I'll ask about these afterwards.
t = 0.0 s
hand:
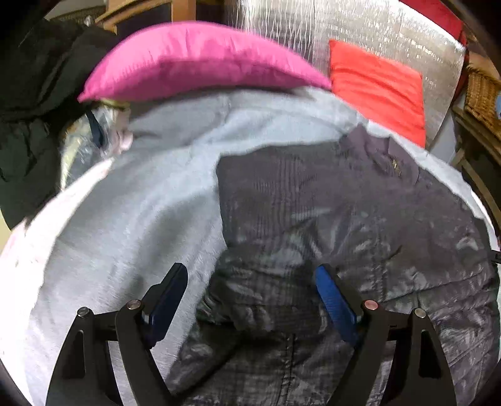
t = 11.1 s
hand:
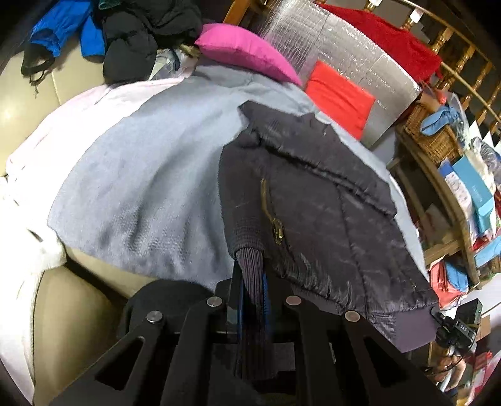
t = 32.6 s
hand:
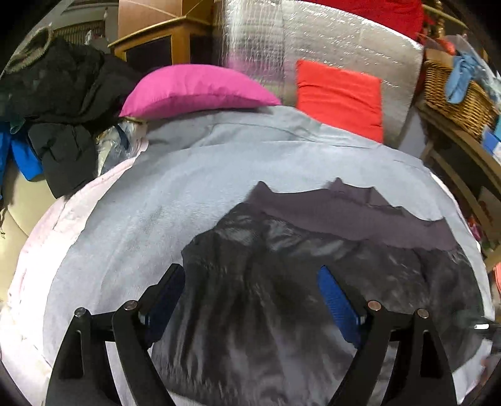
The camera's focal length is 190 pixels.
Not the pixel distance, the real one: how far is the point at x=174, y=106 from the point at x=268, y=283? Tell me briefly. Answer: Roughly 0.439 m.
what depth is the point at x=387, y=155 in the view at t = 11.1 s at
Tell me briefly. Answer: 1.080 m, roughly.
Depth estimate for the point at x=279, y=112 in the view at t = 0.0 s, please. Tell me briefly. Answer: Around 0.297 m.
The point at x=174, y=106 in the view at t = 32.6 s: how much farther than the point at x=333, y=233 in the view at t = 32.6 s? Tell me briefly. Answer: Looks like 0.129 m.
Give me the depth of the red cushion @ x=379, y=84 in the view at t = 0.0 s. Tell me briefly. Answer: Estimated at 0.420 m.
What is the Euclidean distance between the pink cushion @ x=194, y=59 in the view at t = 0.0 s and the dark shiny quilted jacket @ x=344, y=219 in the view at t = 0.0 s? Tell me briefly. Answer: That's roughly 0.280 m.
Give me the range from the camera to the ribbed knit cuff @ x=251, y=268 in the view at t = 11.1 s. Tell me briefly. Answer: About 0.106 m from the camera.
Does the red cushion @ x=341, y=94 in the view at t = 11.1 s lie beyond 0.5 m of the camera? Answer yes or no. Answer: Yes
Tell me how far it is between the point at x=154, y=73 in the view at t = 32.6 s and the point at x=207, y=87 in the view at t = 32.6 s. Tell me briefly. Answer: ~0.157 m
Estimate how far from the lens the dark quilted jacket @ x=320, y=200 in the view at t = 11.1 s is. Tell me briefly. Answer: Approximately 0.334 m.
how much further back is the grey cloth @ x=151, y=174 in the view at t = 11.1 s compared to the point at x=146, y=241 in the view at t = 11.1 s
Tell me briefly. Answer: The grey cloth @ x=151, y=174 in the view at t = 11.1 s is farther by 0.043 m.
